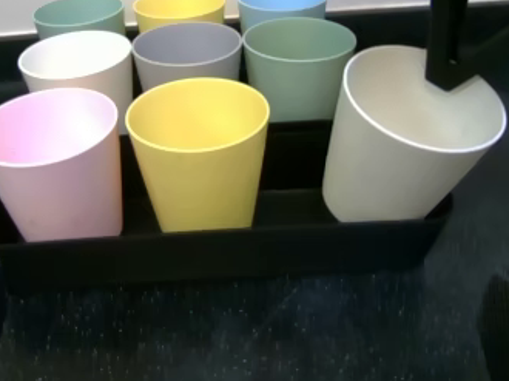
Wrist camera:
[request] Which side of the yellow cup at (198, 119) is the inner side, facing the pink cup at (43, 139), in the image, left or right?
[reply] left
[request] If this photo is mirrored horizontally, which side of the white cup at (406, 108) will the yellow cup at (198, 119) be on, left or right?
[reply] right
